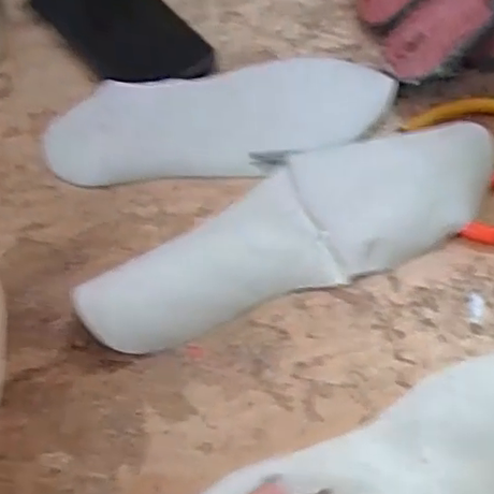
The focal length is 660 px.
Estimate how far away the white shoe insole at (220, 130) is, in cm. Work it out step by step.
Edges: (43, 146), (394, 98)
Physical size ≈ 23.6 cm
Apparent size = √((394 - 43)² + (146 - 98)²) = 354 px
Depth = focal length × physical size / apparent size = 660 × 23.6 / 354 = 44.0 cm
